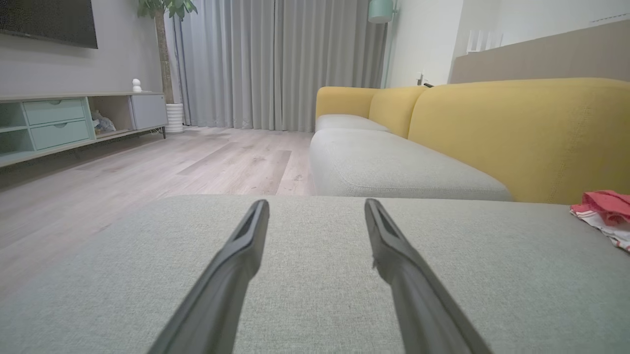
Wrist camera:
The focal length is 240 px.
Could you estimate how far the wooden floor seen at (197, 162) is from the camera?

I'd say 1.92 m.

distance camera the spot at pixel (264, 87)

3.48 m.

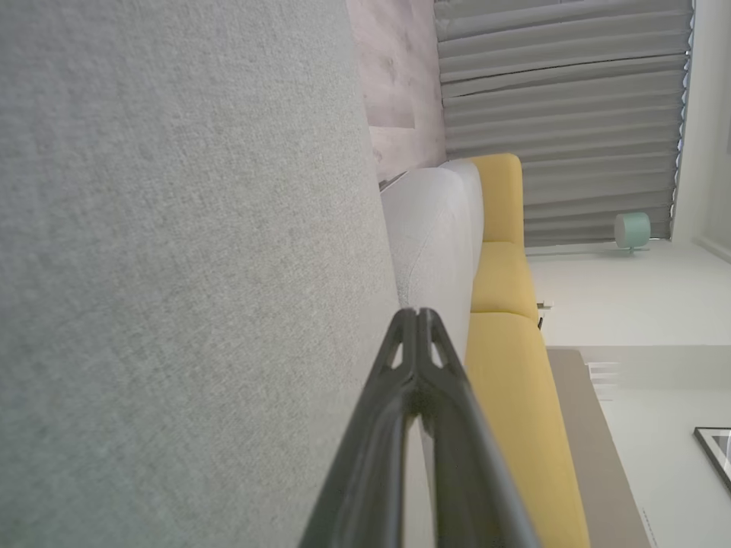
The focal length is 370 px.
Could you estimate how far the grey pleated curtain seen at (558, 113) is from the camera?

I'd say 3.05 m.

distance camera the spot at pixel (594, 87)

2.90 m.

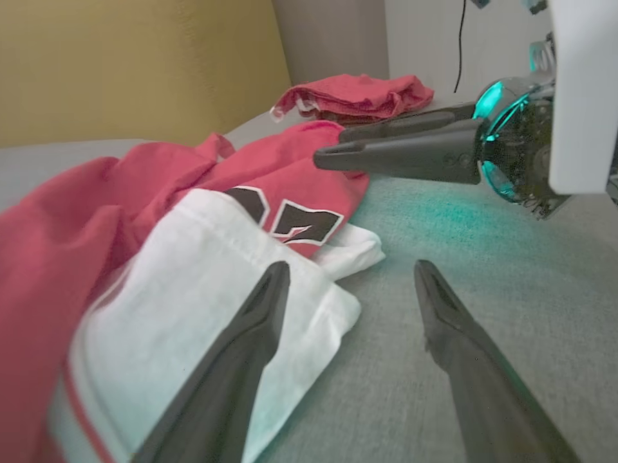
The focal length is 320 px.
Could you estimate how far the white fabric seen at (181, 302) is from the camera?

I'd say 0.14 m.

distance camera the spot at pixel (76, 190)

0.21 m.

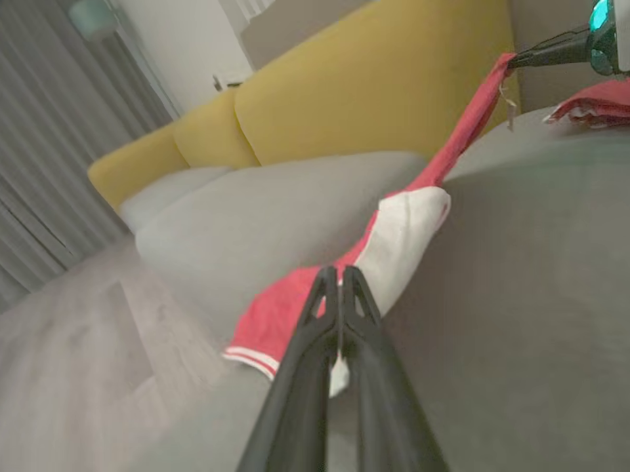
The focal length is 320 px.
Could you estimate how far the spot at pixel (59, 216) is from the camera?

I'd say 2.87 m.

distance camera the spot at pixel (164, 49)

2.43 m.

